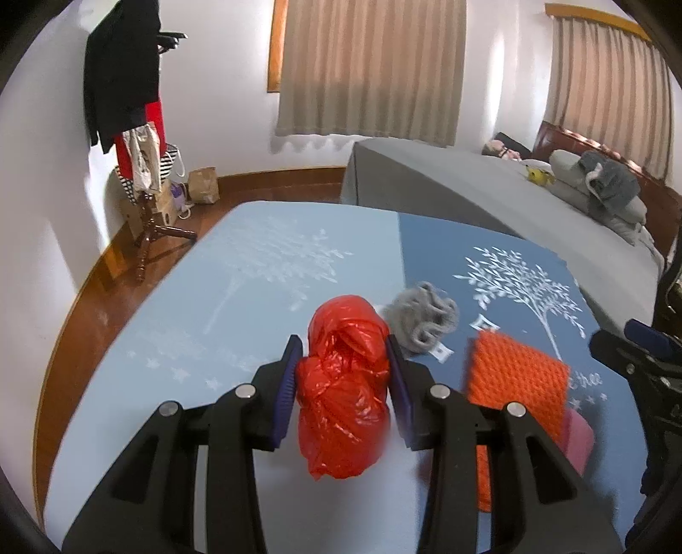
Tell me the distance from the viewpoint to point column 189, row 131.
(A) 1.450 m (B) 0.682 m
(A) 1.450 m
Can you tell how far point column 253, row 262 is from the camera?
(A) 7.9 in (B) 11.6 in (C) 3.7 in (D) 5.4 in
(B) 11.6 in
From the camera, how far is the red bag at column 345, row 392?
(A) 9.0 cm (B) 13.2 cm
(A) 9.0 cm
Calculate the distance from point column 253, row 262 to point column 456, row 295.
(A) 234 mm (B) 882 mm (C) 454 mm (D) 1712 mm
(A) 234 mm
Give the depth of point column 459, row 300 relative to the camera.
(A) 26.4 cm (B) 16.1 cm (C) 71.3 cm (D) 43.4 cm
(A) 26.4 cm
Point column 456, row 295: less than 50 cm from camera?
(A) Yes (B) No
(A) Yes
